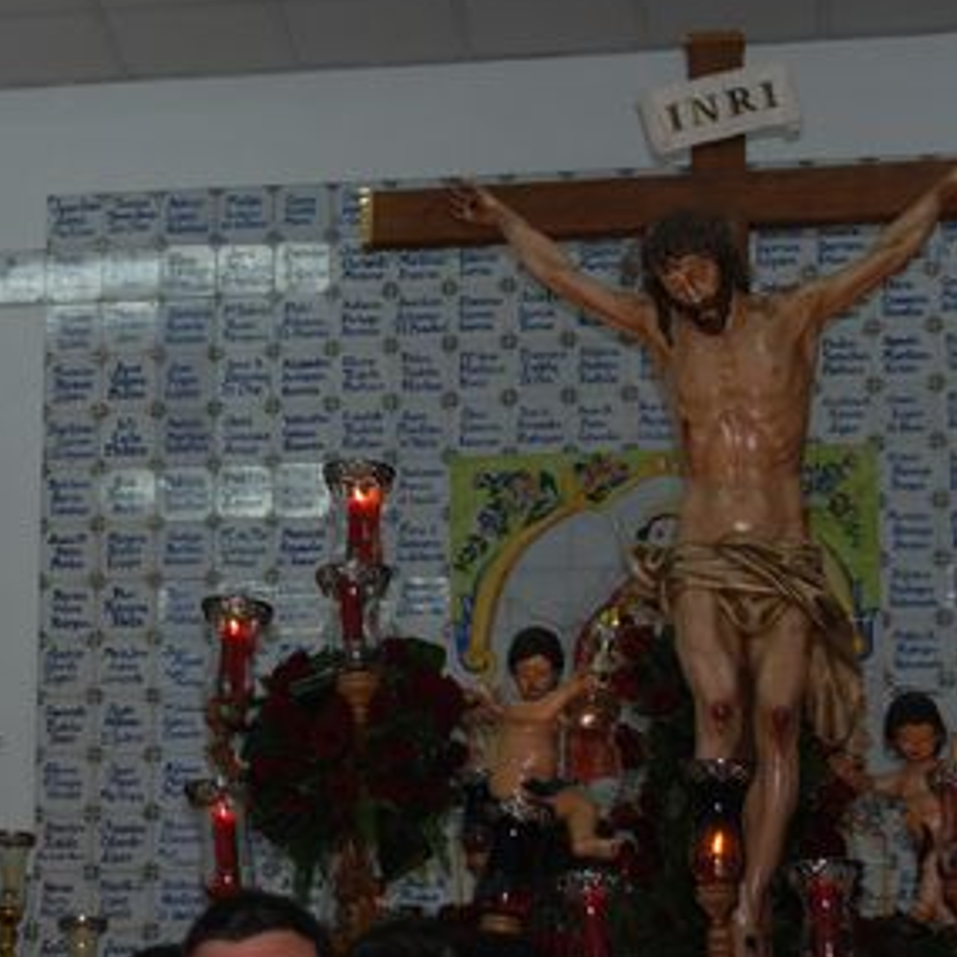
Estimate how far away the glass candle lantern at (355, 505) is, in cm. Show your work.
Opposite edges: (360, 458), (361, 564)
Physical size ~ 28.2 cm
Apparent size = sqrt((361 - 360)**2 + (564 - 458)**2) = 106 px
Focal length ~ 2920 px
Depth = focal length * physical size / apparent size = 2920 * 28.2 / 106 = 776.8 cm
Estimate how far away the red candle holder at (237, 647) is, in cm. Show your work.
Opposite edges: (232, 591), (247, 701)
Physical size ~ 29.2 cm
Apparent size = sqrt((247 - 232)**2 + (701 - 591)**2) = 111 px
Depth = focal length * physical size / apparent size = 2920 * 29.2 / 111 = 768.1 cm
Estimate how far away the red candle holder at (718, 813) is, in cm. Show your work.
Opposite edges: (719, 761), (714, 880)
Physical size ~ 30.0 cm
Apparent size = sqrt((719 - 714)**2 + (880 - 761)**2) = 119 px
Depth = focal length * physical size / apparent size = 2920 * 30.0 / 119 = 736.1 cm
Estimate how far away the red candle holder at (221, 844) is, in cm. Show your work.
Opposite edges: (207, 776), (234, 892)
Physical size ~ 31.4 cm
Apparent size = sqrt((234 - 207)**2 + (892 - 776)**2) = 119 px
Depth = focal length * physical size / apparent size = 2920 * 31.4 / 119 = 770.5 cm
